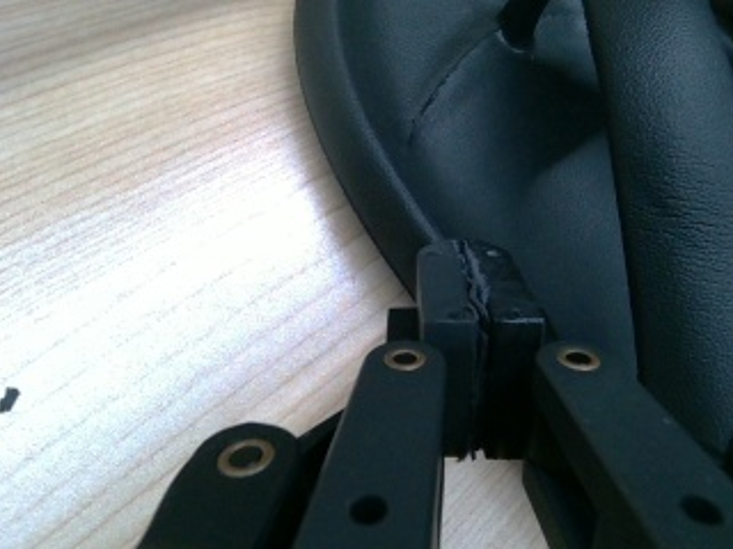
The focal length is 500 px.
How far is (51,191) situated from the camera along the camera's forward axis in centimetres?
12.0

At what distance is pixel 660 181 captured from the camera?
9.3 cm

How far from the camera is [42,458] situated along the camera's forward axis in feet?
0.348

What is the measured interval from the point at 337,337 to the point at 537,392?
6.1 cm

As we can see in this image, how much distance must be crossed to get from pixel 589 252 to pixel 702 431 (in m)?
0.060

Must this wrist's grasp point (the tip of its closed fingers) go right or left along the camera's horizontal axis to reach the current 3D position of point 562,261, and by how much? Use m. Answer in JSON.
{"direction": "right", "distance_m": 0.030}

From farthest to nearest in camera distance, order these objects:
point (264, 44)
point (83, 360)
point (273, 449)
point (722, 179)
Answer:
point (264, 44), point (83, 360), point (722, 179), point (273, 449)

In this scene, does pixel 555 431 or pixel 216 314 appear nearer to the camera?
pixel 555 431

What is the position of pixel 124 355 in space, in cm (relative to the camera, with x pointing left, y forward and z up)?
(5.3, 11.4, -1.8)

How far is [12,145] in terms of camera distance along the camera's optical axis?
0.121 metres

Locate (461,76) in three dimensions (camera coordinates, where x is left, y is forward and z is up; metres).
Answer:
(-0.026, 0.136, 0.055)

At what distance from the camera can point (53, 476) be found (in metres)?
0.105

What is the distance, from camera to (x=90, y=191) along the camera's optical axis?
122 millimetres

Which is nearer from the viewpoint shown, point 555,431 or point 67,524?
point 555,431

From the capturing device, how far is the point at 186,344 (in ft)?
0.386

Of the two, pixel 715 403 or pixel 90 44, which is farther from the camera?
pixel 90 44

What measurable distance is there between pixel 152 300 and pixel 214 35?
0.076 m

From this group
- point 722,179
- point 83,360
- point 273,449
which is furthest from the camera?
point 83,360

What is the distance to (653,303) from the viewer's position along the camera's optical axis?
95 millimetres

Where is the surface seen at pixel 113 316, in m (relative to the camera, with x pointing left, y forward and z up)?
(0.056, 0.116, -0.009)

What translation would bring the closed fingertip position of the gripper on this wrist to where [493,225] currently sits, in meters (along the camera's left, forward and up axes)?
(-0.012, 0.010, 0.014)

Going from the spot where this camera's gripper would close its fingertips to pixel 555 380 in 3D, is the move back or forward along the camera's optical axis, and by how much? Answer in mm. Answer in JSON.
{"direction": "back", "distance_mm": 42}

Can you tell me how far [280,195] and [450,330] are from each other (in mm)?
71

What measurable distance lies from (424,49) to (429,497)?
0.119m

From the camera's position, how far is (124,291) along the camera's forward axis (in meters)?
0.118

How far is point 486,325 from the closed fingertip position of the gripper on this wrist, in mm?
31

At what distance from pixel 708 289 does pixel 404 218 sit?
63 millimetres
